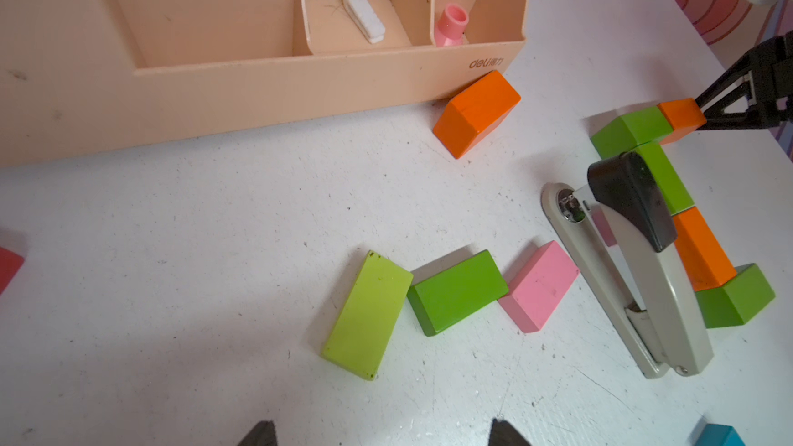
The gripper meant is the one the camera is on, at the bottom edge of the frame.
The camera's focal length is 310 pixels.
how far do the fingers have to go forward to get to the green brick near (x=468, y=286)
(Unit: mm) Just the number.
96
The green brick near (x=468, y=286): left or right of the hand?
right
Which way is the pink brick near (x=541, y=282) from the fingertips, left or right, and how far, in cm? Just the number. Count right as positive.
+10.5
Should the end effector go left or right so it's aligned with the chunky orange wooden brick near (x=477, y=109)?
right
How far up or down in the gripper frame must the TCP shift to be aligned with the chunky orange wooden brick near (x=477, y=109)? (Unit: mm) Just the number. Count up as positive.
+83
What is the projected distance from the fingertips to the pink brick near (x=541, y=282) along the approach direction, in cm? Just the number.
11.1
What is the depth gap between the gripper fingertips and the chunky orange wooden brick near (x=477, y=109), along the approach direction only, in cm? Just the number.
16.9
